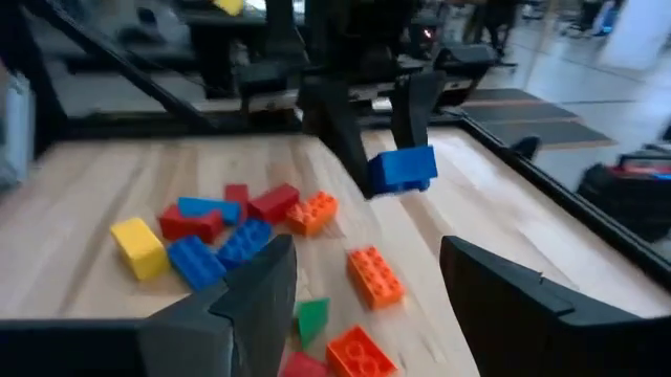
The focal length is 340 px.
Query: Which vertical edge of the frame is not the closest one to the yellow block seen at (143, 250), left or right?
[A] right
[B] left
Result: A
Query: A list of the two items meant to run from right to left was accidentally written left to right. Which item heads that mistaken list, the yellow block seen at (143, 250) or the red block seen at (268, 207)?
[A] the yellow block
[B] the red block
Result: A
Query: In a left-right mirrored copy of the photo, which side of the red block seen at (268, 207) is the orange brick seen at (379, 286) on, left or right?
[A] right
[B] left
Result: B
Query: Imagine wiping the image blank with a sideways stroke beginning at the right border. Does the blue brick seen at (196, 265) vanish ahead of the centre point?
[A] yes
[B] no
Result: B
Query: To push the orange brick seen at (379, 286) toward the blue brick seen at (196, 265), which side of the orange brick seen at (379, 286) does my hand go on, right or left, from the camera's view?
[A] right
[B] left
Result: A
